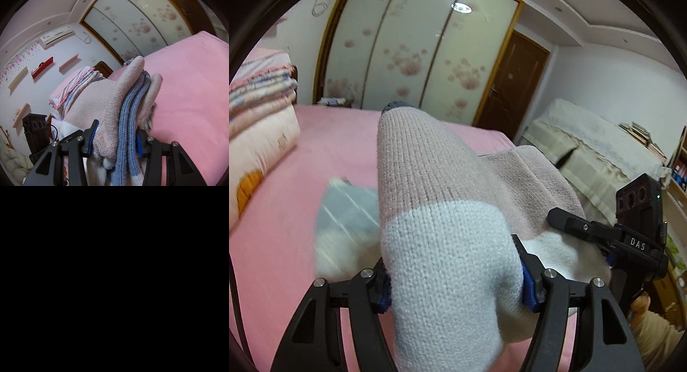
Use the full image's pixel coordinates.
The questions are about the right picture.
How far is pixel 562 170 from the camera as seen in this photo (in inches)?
54.65

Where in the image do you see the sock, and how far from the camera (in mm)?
(435, 200), 82 mm

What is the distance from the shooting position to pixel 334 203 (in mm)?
311

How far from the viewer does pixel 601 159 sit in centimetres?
108.5

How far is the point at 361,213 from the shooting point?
321 mm

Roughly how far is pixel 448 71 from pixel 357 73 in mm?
1052

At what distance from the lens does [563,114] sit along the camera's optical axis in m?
1.590

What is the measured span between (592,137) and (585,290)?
1.753 meters

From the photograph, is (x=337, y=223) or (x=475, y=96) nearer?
(x=337, y=223)

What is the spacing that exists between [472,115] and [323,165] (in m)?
1.898

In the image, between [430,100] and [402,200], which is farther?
[430,100]

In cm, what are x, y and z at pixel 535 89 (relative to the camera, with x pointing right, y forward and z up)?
(136.9, 248.1, 185.6)

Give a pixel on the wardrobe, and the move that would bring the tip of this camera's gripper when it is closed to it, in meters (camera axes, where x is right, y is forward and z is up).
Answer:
(412, 54), offset (-0.488, 1.296, 1.559)

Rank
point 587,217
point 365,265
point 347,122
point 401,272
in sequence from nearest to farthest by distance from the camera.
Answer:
point 401,272 → point 365,265 → point 347,122 → point 587,217

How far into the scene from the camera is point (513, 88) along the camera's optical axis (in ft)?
8.025

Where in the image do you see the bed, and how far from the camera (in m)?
(338,134), 0.761 m

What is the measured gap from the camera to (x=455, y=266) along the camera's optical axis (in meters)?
0.067

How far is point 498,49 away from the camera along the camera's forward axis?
4.996 ft

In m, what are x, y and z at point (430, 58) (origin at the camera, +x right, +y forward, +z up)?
(-0.293, 1.504, 1.494)

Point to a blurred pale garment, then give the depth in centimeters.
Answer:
[343, 211], 30.8 centimeters

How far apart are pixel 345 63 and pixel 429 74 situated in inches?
41.10
